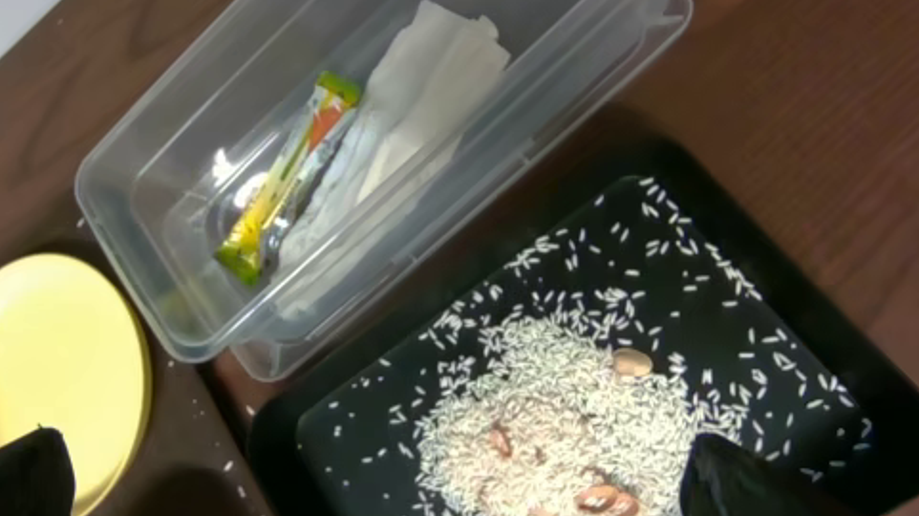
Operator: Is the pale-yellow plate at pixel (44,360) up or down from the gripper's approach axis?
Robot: down
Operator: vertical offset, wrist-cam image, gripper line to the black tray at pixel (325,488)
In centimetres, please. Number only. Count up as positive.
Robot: -19.7
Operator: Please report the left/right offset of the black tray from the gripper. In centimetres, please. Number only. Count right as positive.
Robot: -2.6
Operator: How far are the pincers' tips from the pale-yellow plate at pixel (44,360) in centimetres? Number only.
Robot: 41.1
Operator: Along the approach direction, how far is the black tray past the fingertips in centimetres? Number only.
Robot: 19.7
